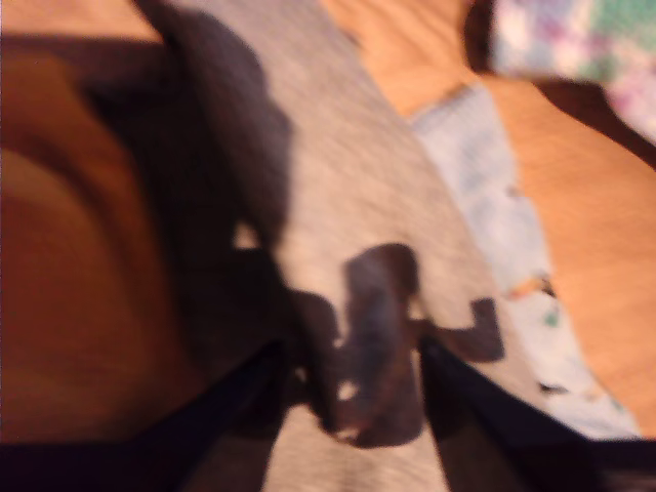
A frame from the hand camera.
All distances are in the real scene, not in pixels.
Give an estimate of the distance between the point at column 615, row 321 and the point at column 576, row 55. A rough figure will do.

5 inches

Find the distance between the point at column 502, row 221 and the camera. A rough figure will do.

7 inches

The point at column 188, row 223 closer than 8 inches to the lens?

yep

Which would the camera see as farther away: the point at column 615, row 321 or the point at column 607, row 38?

the point at column 615, row 321

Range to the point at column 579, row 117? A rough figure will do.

9 inches

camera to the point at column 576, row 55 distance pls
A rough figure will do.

6 inches

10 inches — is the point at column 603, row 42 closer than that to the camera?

yep

